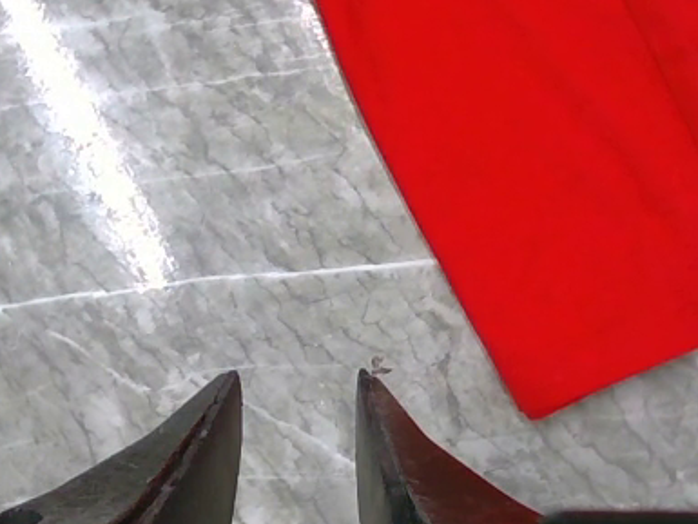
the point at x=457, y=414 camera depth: 257 millimetres
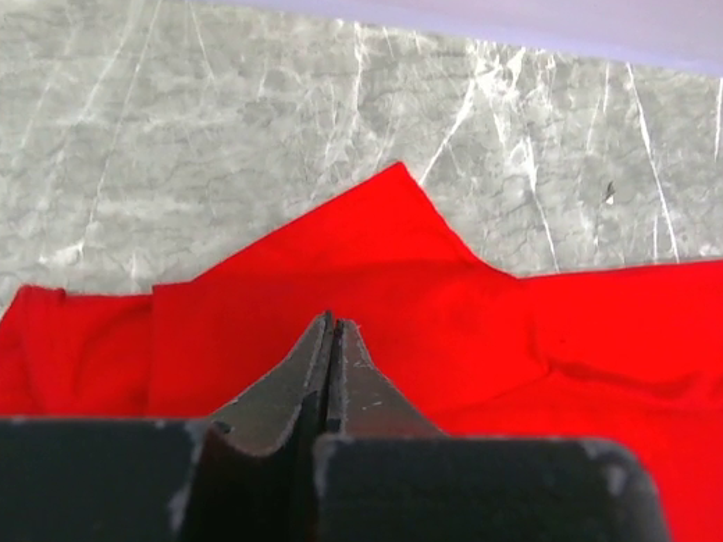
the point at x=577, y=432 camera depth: 298 millimetres
